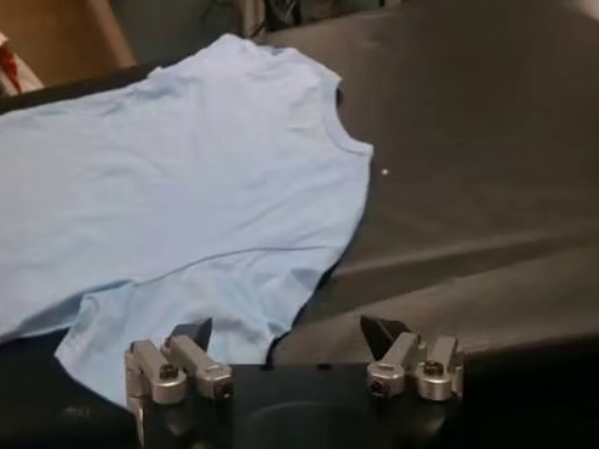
How far apart are point x=406, y=301 and point x=350, y=262 in real space, point to point?
a: 4.9 cm
b: 3.2 cm
Answer:
a
How far apart are point x=521, y=271 and point x=425, y=189 in real space, point to point?
a: 7.0 cm
b: 9.9 cm
c: 14.0 cm
d: 19.7 cm
Answer:
b
How far apart are point x=256, y=298 and point x=170, y=93 in real space, point to point?
a: 55.1 cm
b: 89.2 cm
c: 34.0 cm
Answer:
c
What's the camera's distance to point x=425, y=189?
a: 34.9 cm
b: 16.3 cm
c: 7.6 cm
Answer:
a
What's the distance to point x=406, y=301 from the camera position?
a: 7.5 cm
b: 52.6 cm
c: 27.5 cm
d: 14.4 cm
Answer:
c
Camera-wise, point x=170, y=93 or point x=521, y=271, which is closer?
a: point x=521, y=271
b: point x=170, y=93
Answer:
a
Looking at this photo, what's the depth of point x=350, y=262?
a: 16.0 cm
b: 30.1 cm
Answer:
b
How much distance separates the camera from point x=12, y=320?
a: 28.0 cm
b: 17.0 cm
Answer:
a
